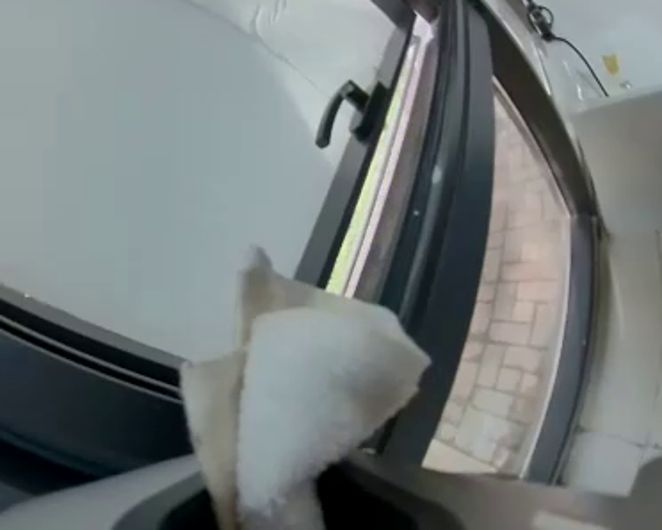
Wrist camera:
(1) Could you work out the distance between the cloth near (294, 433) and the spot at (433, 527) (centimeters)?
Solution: 4.3 cm
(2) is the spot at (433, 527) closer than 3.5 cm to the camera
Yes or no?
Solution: no
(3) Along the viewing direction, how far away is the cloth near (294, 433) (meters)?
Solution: 0.065 m
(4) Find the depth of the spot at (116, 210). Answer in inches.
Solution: 6.9 in
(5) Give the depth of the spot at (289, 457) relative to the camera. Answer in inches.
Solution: 2.5 in
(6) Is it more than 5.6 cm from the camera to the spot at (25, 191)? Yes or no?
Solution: yes
